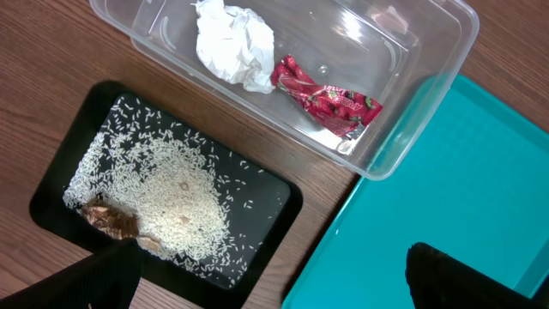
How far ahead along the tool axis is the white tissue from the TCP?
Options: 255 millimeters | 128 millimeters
255 millimeters

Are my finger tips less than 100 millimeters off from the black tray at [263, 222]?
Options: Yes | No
No

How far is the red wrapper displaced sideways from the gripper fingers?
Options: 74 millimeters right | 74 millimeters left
74 millimeters right

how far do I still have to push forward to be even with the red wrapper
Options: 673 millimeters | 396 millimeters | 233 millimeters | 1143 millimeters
233 millimeters

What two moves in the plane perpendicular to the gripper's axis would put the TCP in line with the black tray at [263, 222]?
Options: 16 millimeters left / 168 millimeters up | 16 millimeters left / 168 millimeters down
16 millimeters left / 168 millimeters down

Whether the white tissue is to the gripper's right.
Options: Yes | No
No

